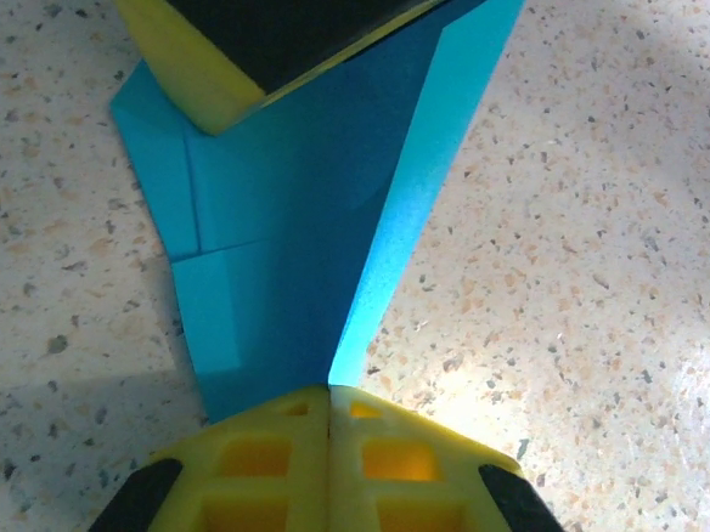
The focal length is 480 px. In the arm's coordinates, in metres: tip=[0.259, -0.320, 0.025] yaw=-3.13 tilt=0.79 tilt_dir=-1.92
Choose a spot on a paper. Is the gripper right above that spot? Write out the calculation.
Paper: at (286, 253)
Going straight down, the gripper lands at: (309, 407)
Offset right in the image ≈ -0.008 m
Offset up in the image ≈ 0.033 m
Image right, in the arm's axes = (cos(yaw), sin(yaw)) = (cos(-3.13), sin(-3.13)) = (-1.000, -0.012)
Image up, in the arm's axes = (-sin(yaw), cos(yaw)) = (0.012, -1.000)
Move = offset right × image right + offset up × image up = -0.008 × (-1.000, -0.012) + 0.033 × (0.012, -1.000) = (0.008, -0.033) m
Goal = tip + move = (0.259, -0.320) + (0.008, -0.033) = (0.267, -0.353) m
Length of the move = √(0.008² + (-0.033)²) = 0.034 m
Lined up (within 0.02 m)? 0.034 ≥ 0.02, so no
